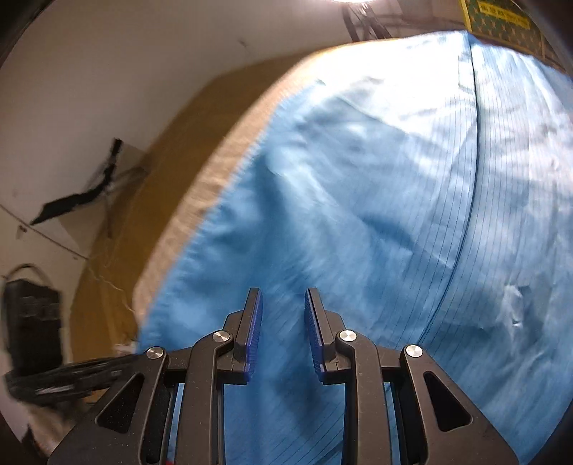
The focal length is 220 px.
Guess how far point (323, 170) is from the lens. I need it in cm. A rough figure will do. Approximately 16 centimeters.
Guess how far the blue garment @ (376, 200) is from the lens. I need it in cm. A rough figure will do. Approximately 14 centimeters.
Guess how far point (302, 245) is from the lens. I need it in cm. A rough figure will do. Approximately 14 centimeters.
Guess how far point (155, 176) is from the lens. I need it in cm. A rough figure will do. Approximately 137 centimeters.
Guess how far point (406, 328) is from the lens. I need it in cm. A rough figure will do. Approximately 10 centimeters.
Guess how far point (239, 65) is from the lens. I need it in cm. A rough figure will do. Approximately 167 centimeters.
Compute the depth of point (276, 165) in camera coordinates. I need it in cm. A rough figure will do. Approximately 18 centimeters.
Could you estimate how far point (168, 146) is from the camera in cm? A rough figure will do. Approximately 154 centimeters.
